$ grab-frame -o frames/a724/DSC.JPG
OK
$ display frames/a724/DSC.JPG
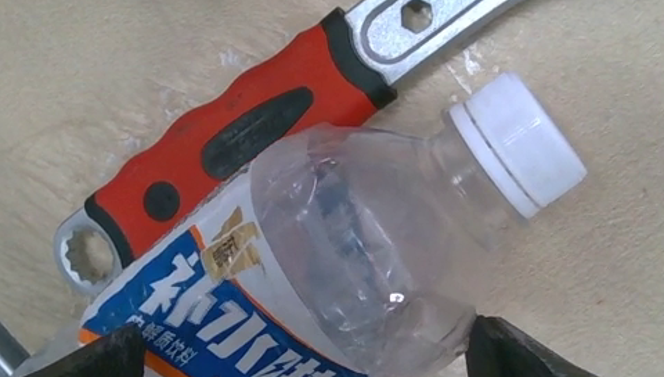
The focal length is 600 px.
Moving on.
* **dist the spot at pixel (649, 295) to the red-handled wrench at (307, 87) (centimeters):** 11.2
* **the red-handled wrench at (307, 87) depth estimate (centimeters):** 17.0
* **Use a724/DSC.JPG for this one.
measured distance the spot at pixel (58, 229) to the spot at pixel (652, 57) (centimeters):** 19.5
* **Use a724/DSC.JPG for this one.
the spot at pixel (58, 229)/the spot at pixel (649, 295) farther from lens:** spot at pixel (58, 229)
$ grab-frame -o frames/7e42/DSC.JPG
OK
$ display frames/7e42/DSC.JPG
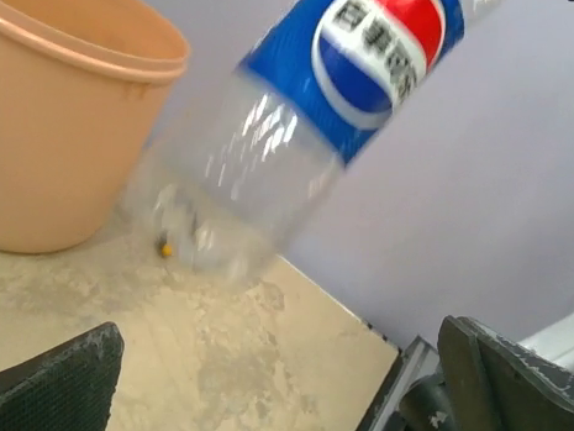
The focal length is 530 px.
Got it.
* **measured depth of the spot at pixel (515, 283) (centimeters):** 73.0
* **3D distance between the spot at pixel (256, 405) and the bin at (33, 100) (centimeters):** 35.9
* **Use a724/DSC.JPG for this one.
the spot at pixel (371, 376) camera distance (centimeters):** 12.7
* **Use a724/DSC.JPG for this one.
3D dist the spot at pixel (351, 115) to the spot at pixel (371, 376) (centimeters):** 7.4
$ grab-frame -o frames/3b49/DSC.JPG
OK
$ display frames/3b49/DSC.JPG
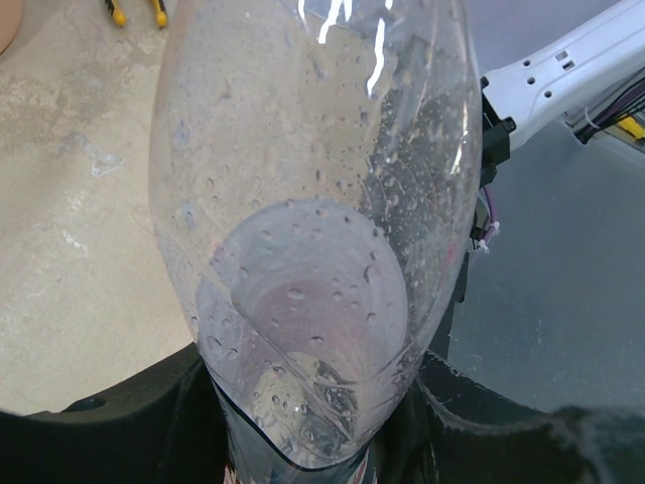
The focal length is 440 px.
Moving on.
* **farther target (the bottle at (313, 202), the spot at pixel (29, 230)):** spot at pixel (29, 230)
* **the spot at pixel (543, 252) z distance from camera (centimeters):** 53.9
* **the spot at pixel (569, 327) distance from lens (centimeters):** 50.3
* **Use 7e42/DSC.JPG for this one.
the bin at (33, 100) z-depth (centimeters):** 46.0
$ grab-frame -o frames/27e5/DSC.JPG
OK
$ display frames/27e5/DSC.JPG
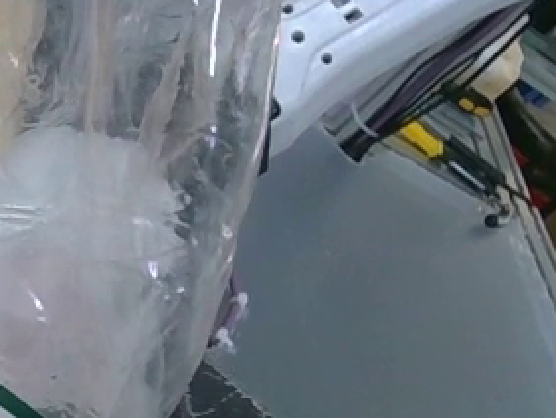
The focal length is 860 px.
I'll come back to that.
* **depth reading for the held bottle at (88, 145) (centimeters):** 8.9
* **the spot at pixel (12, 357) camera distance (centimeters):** 9.0
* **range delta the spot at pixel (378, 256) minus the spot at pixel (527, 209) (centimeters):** -26.0
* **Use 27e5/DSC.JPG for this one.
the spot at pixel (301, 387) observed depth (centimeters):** 56.9
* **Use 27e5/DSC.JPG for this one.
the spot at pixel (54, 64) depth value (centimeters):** 8.7
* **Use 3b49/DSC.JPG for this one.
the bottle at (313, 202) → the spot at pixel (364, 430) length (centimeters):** 4.6
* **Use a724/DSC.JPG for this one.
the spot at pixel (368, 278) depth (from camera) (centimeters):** 12.5
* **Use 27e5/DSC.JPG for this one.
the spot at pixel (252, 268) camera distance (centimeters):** 60.8
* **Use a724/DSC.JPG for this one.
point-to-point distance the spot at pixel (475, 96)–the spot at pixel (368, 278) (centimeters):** 5.2
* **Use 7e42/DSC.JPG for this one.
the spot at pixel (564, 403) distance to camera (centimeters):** 8.1
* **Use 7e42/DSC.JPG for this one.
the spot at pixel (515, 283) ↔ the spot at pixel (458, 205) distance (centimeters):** 13.6
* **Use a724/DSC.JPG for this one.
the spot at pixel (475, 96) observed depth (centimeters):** 14.4
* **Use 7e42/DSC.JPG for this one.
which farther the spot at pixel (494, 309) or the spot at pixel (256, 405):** spot at pixel (494, 309)
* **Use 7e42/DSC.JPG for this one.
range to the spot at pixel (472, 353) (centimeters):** 11.9
